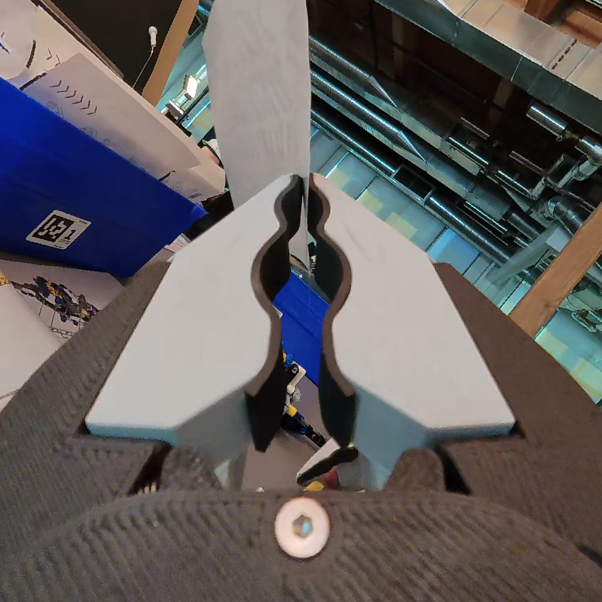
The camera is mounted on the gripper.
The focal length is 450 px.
Determine whether the surface at (x=148, y=7) or the surface at (x=48, y=235) is closer to the camera.

the surface at (x=48, y=235)

Quick one: depth of the surface at (x=222, y=72)?

13.5 cm

Figure out whether the surface at (x=4, y=368) or the surface at (x=233, y=52) is nearer the camera.

the surface at (x=233, y=52)

Please report the distance between the lens and the surface at (x=401, y=26).

394.9 cm

Measure the straight-line distance from the surface at (x=401, y=26) to the surface at (x=48, y=235).

464.7 cm

